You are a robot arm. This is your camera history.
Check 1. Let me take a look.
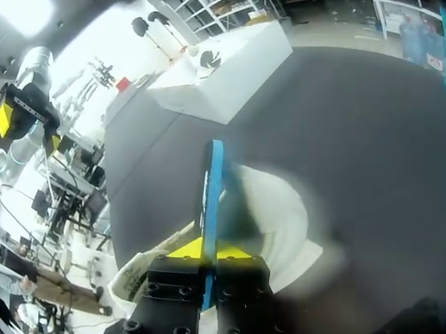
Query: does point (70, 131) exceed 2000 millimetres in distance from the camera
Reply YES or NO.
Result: YES.
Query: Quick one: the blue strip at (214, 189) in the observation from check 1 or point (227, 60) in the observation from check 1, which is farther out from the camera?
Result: point (227, 60) in the observation from check 1
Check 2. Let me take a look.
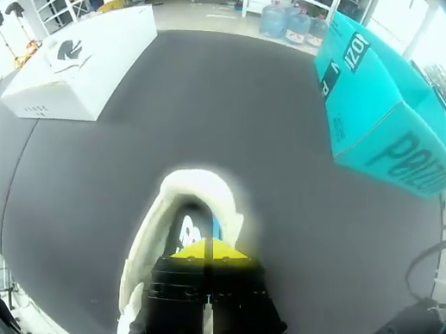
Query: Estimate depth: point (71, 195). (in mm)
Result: 202
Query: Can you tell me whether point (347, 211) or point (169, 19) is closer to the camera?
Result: point (347, 211)
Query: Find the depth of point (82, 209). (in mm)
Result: 197
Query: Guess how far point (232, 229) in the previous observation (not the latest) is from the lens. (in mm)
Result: 117
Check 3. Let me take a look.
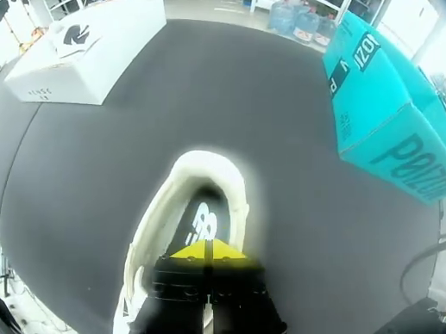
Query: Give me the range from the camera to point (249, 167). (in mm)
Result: 227
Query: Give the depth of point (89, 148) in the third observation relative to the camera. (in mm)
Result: 218
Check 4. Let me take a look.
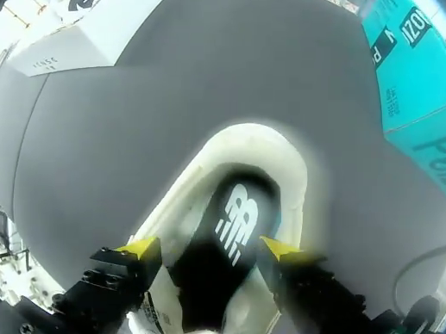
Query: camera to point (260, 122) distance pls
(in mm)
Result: 184
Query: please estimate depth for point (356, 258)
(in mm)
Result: 161
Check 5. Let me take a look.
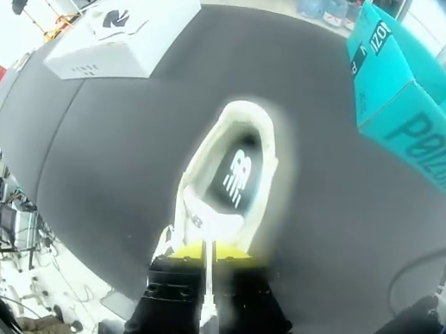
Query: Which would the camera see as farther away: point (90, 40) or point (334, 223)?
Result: point (90, 40)
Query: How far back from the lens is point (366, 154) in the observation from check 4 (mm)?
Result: 176
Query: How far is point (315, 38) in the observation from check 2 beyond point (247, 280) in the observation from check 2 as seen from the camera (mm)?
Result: 1515
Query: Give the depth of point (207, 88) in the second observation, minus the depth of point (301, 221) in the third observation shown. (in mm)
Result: 76
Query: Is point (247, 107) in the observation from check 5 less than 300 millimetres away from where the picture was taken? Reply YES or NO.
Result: YES.
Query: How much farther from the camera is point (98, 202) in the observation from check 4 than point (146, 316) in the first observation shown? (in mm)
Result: 133
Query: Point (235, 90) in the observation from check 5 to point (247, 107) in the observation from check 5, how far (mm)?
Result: 161
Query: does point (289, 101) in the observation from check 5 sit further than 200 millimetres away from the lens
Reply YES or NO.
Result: YES.
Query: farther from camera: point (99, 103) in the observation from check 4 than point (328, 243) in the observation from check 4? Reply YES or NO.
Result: YES.
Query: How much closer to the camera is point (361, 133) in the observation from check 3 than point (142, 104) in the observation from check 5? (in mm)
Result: 98
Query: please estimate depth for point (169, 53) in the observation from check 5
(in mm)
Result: 315
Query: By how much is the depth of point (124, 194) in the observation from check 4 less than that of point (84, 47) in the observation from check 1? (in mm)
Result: 2308
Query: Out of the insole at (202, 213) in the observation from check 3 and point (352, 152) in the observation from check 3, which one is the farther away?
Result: point (352, 152) in the observation from check 3
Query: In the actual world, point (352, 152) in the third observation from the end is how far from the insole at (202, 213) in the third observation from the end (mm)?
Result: 236
